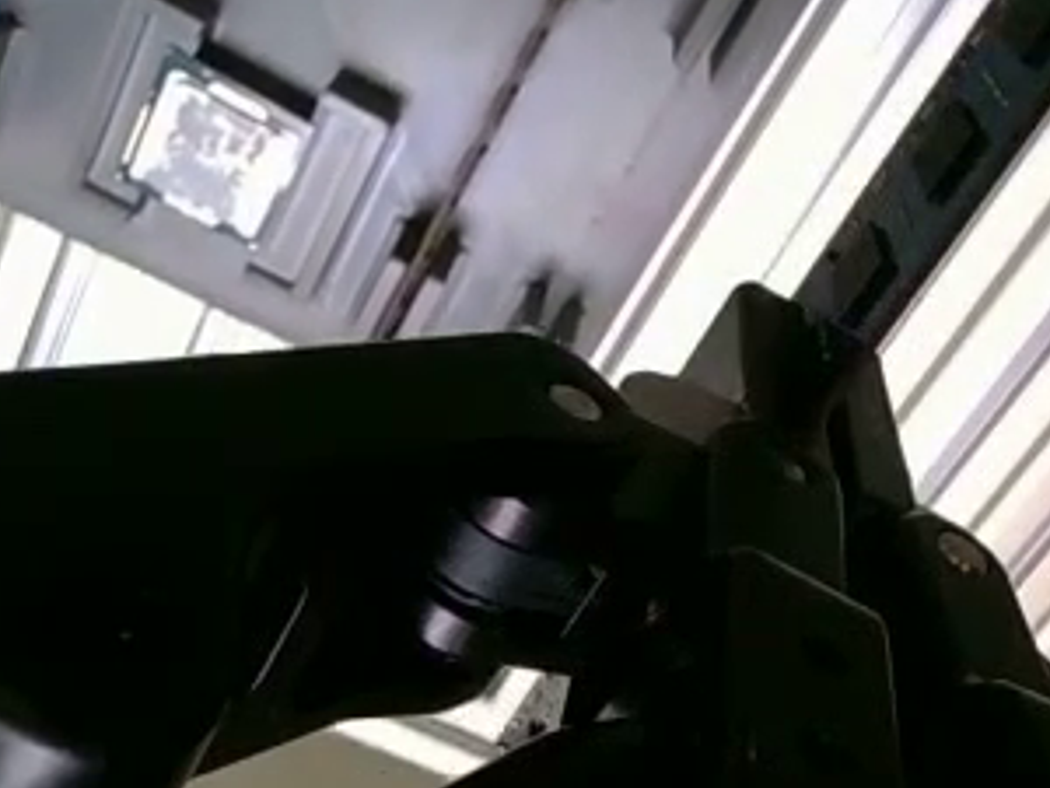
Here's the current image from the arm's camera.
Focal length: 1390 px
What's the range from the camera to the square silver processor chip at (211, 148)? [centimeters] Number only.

33.1

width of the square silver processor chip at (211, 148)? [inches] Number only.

1.4

